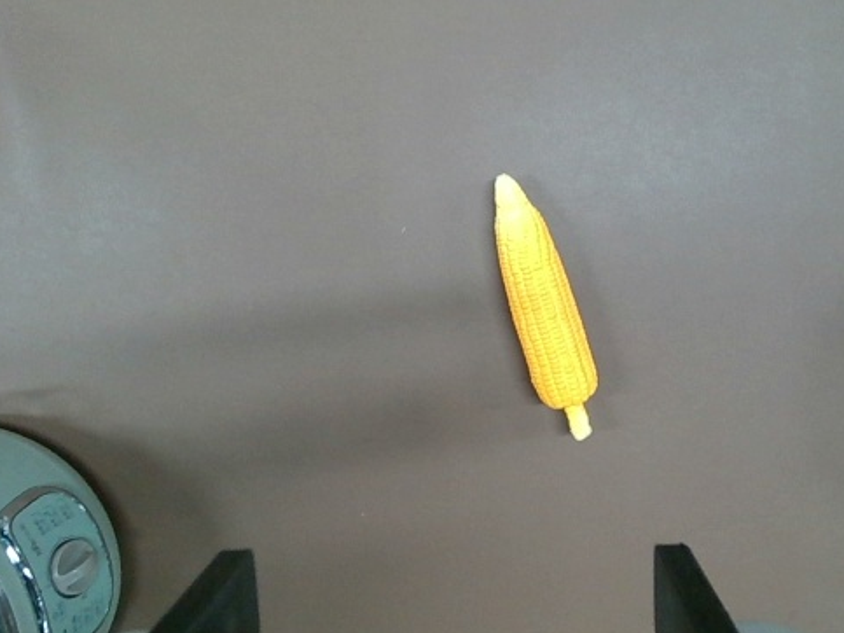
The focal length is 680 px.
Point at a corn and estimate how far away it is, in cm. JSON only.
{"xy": [544, 308], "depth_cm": 50.1}
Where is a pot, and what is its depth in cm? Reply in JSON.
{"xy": [11, 551], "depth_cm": 45.6}
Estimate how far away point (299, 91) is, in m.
0.521
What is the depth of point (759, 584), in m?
0.566
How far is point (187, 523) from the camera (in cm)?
57.4
